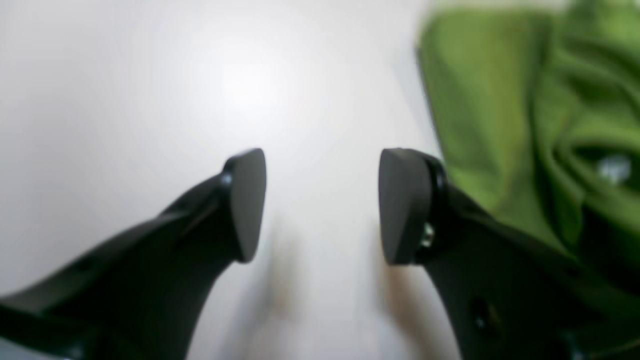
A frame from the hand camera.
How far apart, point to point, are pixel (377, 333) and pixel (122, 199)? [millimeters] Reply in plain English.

The segment joining pixel (377, 333) and pixel (122, 199) has a length of 166 mm.

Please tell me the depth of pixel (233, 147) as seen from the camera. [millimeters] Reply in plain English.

The photo places pixel (233, 147) at a depth of 165 mm.

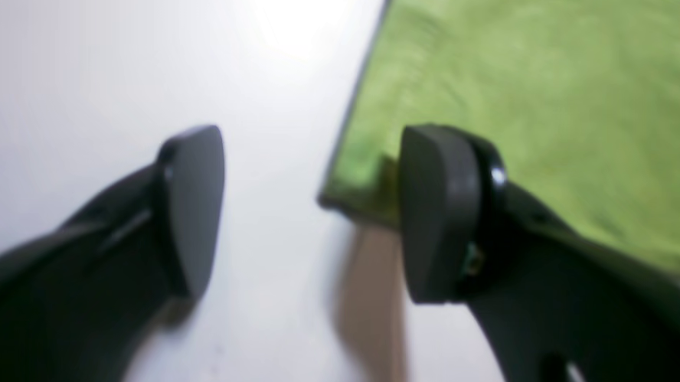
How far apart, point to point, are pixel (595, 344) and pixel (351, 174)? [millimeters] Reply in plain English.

The segment joining pixel (595, 344) and pixel (351, 174) has a length of 79 mm.

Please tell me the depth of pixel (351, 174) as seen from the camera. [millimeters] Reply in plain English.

The photo places pixel (351, 174) at a depth of 130 mm.

